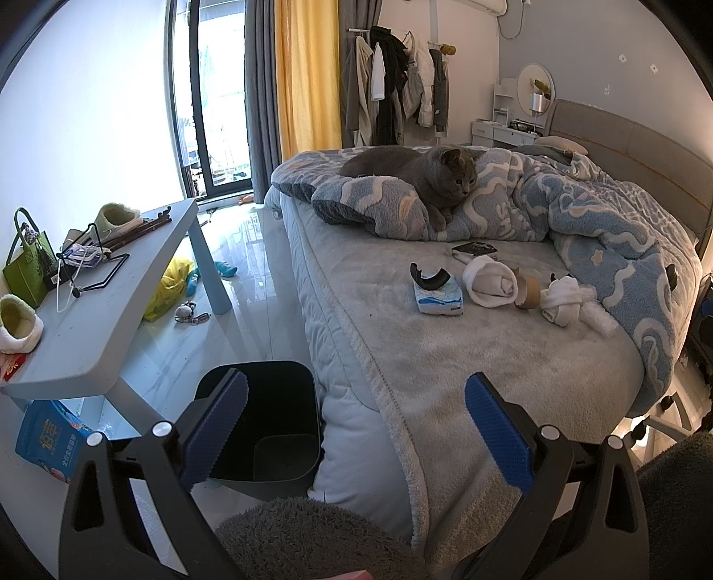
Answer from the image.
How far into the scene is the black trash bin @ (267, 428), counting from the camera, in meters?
The camera is 0.583m from the black trash bin @ (267, 428).
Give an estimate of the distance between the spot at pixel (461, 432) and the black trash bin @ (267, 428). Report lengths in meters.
It comes to 0.528m.
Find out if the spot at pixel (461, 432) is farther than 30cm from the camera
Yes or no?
no
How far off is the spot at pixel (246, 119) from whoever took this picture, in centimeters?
The spot at pixel (246, 119) sits about 154.2cm away.
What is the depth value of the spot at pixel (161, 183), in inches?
Its depth is about 58.2in.
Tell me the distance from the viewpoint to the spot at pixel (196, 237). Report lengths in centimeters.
The depth is 80.6cm.
